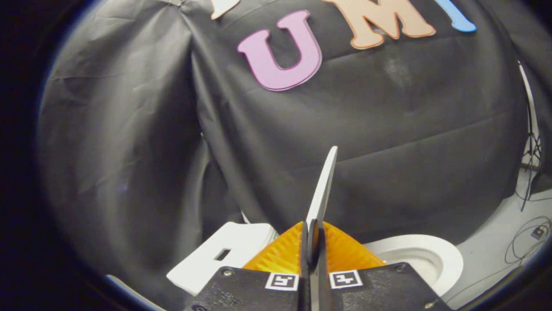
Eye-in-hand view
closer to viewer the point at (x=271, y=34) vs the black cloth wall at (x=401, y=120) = black cloth wall at (x=401, y=120)
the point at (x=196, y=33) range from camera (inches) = 26.9
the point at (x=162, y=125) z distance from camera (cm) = 50.5
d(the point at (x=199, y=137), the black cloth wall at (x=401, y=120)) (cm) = 68.3
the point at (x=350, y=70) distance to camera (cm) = 45.6
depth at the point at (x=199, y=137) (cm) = 63.9
